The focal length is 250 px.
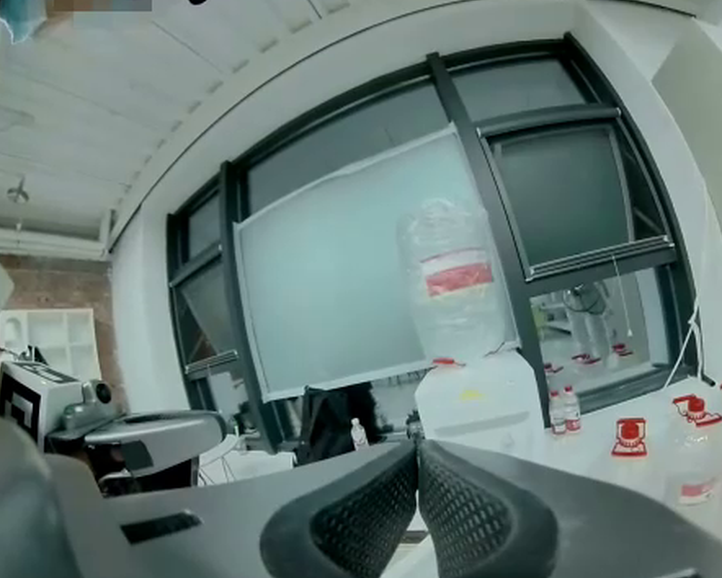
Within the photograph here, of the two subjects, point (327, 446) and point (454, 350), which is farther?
point (327, 446)

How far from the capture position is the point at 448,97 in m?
1.386

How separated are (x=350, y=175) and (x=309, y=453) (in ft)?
5.893

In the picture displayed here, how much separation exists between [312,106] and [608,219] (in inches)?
90.67

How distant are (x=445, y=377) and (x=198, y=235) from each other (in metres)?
2.779

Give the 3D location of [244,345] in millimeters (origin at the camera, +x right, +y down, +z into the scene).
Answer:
(-905, 410, 1828)

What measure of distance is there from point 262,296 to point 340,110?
5.206 feet

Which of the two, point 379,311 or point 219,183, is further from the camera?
point 219,183

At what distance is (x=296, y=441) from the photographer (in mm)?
1679

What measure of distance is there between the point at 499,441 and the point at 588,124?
6.331ft

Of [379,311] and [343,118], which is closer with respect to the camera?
[379,311]

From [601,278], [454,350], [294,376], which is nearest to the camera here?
[454,350]

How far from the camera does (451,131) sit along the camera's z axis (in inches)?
55.98

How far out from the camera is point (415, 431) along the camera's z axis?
114.0 centimetres

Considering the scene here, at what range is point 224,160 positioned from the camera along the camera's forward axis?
2.183m

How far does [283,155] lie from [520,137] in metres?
1.826

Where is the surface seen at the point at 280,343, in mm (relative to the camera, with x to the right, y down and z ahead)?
(-599, 389, 1779)

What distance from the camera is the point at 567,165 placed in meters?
1.109

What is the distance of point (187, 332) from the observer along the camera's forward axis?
7.427 ft

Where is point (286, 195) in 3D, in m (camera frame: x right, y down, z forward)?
(-0.597, -0.740, 1.932)

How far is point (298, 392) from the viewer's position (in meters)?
1.683

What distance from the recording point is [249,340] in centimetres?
187.1

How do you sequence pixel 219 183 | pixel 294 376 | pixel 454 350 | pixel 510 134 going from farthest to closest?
pixel 219 183
pixel 294 376
pixel 510 134
pixel 454 350
